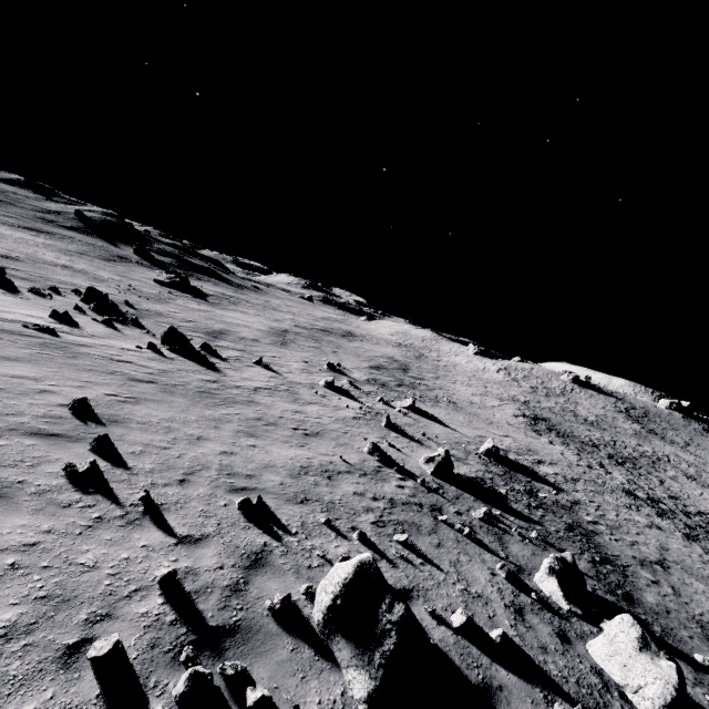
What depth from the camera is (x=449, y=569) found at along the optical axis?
8.71 metres

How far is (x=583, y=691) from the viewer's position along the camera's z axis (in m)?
6.45

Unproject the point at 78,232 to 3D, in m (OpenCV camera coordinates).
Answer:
(-62.33, -27.60, 79.94)

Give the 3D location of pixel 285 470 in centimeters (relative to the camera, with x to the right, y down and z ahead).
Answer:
(-205, 343, 1049)

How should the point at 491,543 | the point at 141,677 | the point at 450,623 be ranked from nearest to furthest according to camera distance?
the point at 141,677
the point at 450,623
the point at 491,543

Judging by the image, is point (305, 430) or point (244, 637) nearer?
point (244, 637)

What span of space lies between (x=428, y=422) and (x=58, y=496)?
2252 centimetres

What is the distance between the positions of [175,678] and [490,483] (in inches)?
650

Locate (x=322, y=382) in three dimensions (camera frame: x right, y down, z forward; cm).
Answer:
(-230, 206, 2583)

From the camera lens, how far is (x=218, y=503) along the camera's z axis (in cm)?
743

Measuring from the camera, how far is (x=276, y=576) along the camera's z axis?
594 cm

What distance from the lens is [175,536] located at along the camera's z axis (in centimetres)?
593

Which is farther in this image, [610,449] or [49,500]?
[610,449]

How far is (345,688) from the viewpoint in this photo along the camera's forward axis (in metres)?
4.55

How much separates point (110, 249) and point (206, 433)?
83.3 m

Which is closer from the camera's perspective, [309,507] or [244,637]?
[244,637]

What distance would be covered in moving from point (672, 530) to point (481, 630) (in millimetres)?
22546

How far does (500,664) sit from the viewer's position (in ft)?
20.5

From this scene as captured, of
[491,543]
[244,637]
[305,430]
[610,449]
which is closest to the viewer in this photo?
[244,637]

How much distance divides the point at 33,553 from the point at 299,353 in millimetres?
32131

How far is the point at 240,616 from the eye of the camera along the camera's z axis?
4.89 metres

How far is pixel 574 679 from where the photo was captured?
21.9 ft

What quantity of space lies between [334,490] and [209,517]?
14.3 feet
